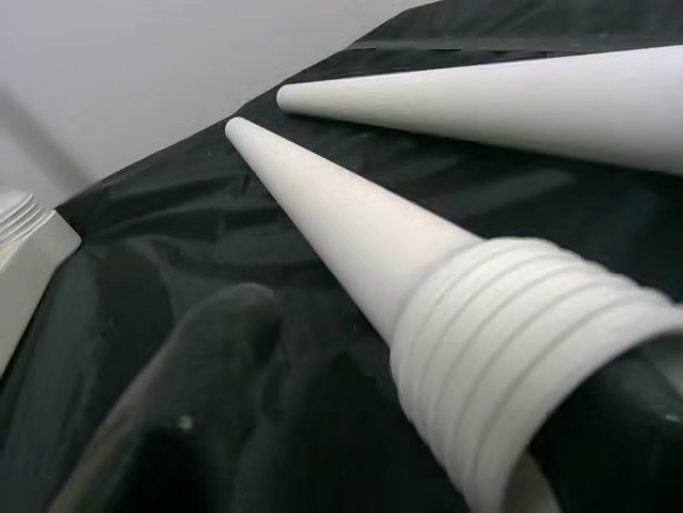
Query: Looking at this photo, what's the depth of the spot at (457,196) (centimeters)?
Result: roughly 17.2 cm
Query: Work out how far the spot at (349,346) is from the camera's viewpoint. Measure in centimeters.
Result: roughly 12.5 cm
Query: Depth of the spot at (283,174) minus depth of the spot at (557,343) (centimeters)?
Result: roughly 11.3 cm
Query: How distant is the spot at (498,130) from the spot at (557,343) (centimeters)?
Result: roughly 12.2 cm
